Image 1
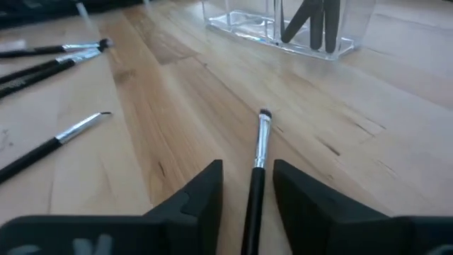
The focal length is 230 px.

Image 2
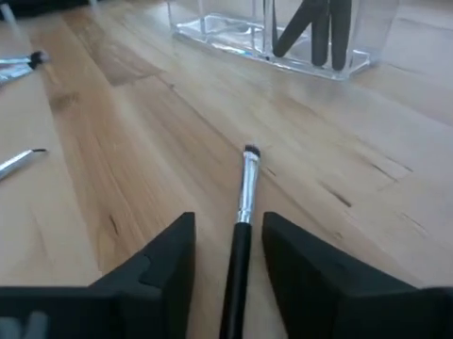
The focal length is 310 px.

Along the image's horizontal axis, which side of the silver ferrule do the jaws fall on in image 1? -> right
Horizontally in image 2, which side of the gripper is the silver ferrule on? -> left
